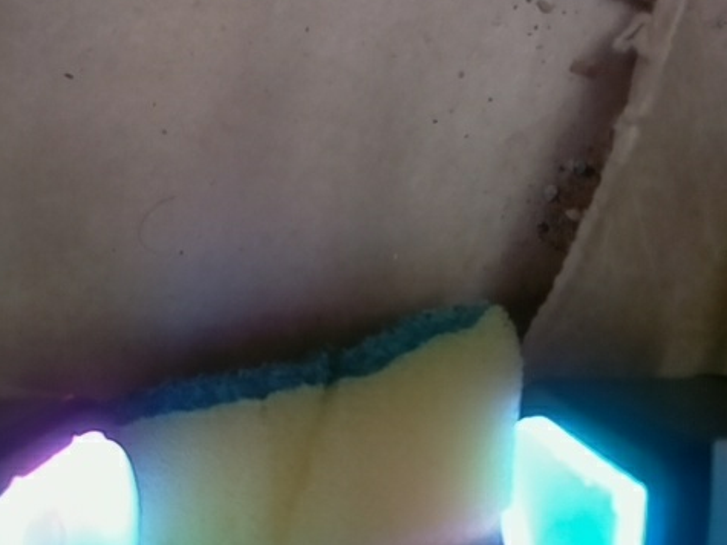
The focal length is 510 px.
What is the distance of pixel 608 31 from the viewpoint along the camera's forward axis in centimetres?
6.9

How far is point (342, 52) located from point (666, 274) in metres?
0.06

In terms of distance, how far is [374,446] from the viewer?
0.07m

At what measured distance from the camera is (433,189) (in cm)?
7.6

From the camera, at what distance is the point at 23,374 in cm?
7.1

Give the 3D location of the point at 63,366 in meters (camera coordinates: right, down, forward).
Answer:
(-0.046, 0.015, 0.072)

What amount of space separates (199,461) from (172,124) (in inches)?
1.85

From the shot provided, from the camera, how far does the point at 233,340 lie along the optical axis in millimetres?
78

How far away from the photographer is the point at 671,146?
0.08 metres

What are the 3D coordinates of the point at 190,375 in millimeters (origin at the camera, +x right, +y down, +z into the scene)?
(-27, 17, 78)

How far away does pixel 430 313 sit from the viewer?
0.272 ft

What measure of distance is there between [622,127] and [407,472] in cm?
5.7

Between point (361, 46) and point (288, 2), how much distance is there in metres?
0.01

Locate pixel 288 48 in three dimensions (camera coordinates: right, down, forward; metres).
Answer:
(-0.009, -0.029, 0.064)

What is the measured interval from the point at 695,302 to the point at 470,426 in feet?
0.14

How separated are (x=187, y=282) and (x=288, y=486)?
0.107 feet

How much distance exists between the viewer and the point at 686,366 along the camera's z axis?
0.09 m

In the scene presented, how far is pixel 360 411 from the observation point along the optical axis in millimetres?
70
